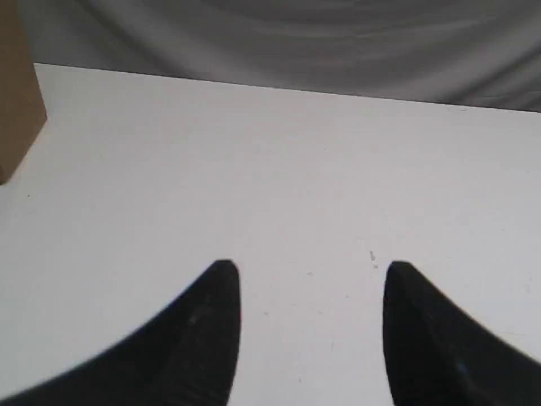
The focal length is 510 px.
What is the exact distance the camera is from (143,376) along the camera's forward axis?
0.231 ft

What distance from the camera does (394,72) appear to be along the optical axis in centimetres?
114.1

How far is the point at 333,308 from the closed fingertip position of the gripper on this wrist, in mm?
254

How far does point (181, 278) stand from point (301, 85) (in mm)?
856

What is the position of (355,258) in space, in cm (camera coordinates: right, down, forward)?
(6.8, 4.4, 40.9)

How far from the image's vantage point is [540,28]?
1089mm

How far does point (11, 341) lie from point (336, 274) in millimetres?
221

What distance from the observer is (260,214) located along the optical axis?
45.3 cm

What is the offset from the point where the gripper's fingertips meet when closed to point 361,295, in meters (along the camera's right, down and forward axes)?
(0.057, 0.045, 0.256)

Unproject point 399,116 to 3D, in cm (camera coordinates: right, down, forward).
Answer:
(15.7, -10.5, 61.2)

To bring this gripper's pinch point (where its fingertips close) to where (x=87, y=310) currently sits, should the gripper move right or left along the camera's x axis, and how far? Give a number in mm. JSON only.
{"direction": "left", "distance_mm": 133}

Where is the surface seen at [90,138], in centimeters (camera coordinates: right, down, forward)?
(-18.7, -6.8, 55.2)

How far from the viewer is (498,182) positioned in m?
0.501

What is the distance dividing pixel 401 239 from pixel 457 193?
0.324 ft

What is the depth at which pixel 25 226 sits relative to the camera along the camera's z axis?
0.437 metres

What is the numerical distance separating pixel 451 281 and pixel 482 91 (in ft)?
3.015

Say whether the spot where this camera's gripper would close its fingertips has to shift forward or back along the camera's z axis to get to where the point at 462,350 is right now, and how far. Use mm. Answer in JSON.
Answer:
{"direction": "back", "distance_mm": 45}

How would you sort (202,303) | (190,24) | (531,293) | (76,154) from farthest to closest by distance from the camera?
(190,24), (76,154), (531,293), (202,303)

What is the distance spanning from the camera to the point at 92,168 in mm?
507

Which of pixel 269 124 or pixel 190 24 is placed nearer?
pixel 269 124

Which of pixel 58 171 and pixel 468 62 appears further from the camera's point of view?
pixel 468 62

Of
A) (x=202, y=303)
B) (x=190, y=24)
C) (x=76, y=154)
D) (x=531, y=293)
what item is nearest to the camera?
(x=202, y=303)

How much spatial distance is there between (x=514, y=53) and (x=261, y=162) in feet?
2.843

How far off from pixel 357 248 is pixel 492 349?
13.56 inches

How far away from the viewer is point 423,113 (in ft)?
2.032

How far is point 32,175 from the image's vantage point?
495mm

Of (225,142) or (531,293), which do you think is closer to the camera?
(531,293)
